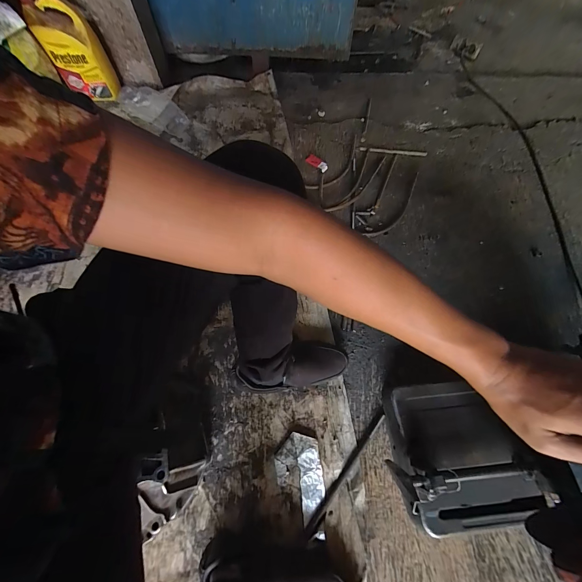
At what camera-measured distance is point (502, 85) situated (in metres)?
1.111

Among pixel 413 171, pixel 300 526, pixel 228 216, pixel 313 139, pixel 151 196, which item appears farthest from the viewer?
pixel 313 139

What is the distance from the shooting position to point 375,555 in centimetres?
52.2

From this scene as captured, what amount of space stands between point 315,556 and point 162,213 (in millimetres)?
652

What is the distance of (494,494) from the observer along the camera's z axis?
19.51 inches

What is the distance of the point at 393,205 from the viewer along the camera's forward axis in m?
0.856

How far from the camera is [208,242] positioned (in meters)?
0.188

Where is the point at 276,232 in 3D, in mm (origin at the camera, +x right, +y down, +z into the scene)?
(-10, -42, 201)

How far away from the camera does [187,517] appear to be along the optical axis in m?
0.540

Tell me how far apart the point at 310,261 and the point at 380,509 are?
58.8cm

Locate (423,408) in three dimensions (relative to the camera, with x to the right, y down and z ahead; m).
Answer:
(0.271, 0.240, 0.569)

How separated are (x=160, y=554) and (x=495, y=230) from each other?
1.117m

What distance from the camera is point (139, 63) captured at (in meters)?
1.094

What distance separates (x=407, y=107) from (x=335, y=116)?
0.268m

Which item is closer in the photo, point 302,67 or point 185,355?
point 185,355

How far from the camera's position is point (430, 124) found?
0.991 metres

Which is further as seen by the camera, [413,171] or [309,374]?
[413,171]

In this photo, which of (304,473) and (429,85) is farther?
(429,85)

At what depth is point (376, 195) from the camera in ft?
2.840

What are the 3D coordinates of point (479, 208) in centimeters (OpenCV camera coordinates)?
(58.1, -25.4, 85.6)

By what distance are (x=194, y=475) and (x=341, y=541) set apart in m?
0.306

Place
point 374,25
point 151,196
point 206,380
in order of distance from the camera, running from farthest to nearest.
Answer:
point 374,25 > point 206,380 > point 151,196

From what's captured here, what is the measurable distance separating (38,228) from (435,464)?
0.648 metres
